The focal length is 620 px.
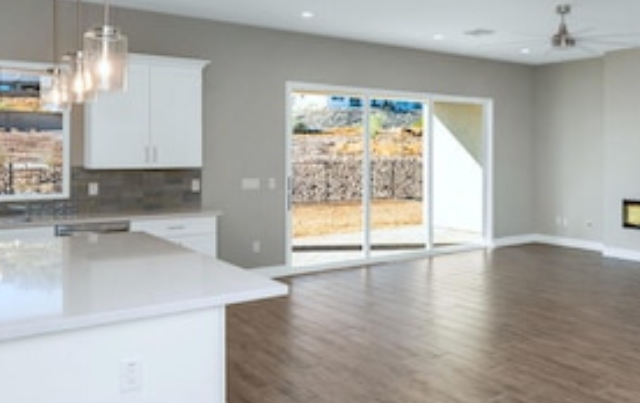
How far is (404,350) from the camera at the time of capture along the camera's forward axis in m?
4.53

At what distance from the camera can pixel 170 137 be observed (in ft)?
20.9

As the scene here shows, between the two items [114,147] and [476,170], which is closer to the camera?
[114,147]

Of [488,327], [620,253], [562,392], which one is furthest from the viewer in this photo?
[620,253]

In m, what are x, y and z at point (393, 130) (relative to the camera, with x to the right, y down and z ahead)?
(1.04, -0.97, 8.32)

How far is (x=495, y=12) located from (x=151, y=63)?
3.39m

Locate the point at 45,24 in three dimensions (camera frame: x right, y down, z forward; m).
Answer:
(-2.42, -1.62, 6.03)

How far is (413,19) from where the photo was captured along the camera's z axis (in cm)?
646

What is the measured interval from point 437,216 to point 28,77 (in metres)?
5.42

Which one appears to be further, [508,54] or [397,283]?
[508,54]

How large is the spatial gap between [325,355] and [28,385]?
8.10 ft

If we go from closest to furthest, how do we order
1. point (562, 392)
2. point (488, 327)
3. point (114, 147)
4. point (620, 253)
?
point (562, 392), point (488, 327), point (114, 147), point (620, 253)

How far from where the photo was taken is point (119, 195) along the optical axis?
21.1 feet

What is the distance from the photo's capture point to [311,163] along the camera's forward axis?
7783mm

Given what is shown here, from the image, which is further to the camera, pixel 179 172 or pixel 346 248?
pixel 346 248

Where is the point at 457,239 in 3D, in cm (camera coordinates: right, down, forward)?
(216, 58, 926)

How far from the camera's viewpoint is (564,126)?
9130 mm

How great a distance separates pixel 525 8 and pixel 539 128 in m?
4.18

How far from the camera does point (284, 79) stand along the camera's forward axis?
24.0ft

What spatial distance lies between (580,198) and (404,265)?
3.14 m

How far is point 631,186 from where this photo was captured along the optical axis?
776 centimetres

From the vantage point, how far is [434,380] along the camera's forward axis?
12.8 ft

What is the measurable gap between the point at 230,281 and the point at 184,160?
3.87 metres
